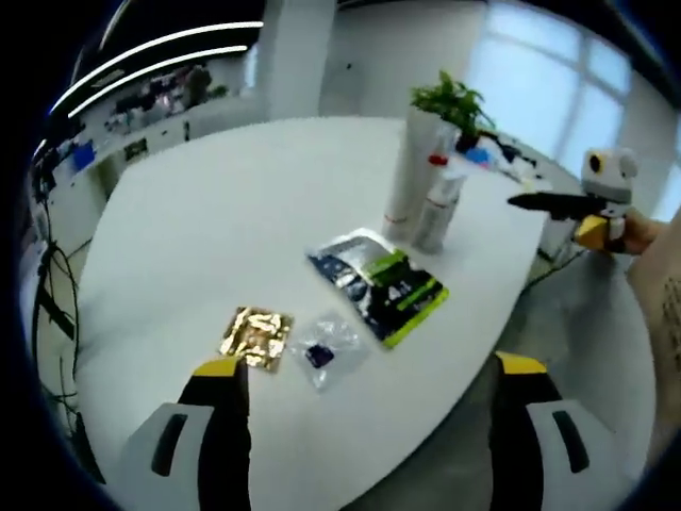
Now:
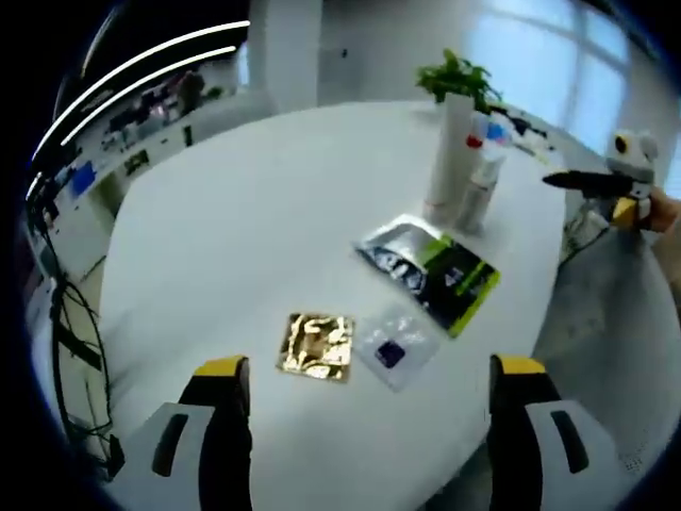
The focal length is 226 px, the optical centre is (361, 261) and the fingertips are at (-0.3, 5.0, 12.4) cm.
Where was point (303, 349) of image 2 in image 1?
[243, 339]
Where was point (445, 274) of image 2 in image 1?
[390, 286]
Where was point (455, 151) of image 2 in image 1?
[416, 167]
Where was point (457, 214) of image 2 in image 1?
[414, 231]
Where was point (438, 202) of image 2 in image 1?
[398, 218]
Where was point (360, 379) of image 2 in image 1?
[287, 373]
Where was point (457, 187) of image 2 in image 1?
[416, 204]
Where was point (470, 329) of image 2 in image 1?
[408, 342]
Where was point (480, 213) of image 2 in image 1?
[439, 232]
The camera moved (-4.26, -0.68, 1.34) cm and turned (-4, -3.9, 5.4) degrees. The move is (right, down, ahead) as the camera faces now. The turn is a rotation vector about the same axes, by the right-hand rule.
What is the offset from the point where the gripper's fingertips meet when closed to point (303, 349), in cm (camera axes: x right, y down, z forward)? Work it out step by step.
Match in image 1: (243, 339)
Lens distortion: too large to triangulate
Estimated depth ≈ 18.8 cm
Right of the camera ≈ -5.3 cm
Down from the camera ≈ 7.9 cm
Offset = (right, down, depth) − fingertips = (-5.3, 7.9, 18.8) − (-0.3, 5.0, 12.4) = (-5.0, 2.9, 6.4) cm
Between the fingers? no
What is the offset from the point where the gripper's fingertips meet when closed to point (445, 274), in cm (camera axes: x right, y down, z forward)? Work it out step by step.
Match in image 1: (390, 286)
Lens distortion: too large to triangulate
Estimated depth ≈ 24.8 cm
Right of the camera ≈ 9.6 cm
Down from the camera ≈ 1.4 cm
Offset = (right, down, depth) − fingertips = (9.6, 1.4, 24.8) − (-0.3, 5.0, 12.4) = (9.9, -3.6, 12.4) cm
Between the fingers? no
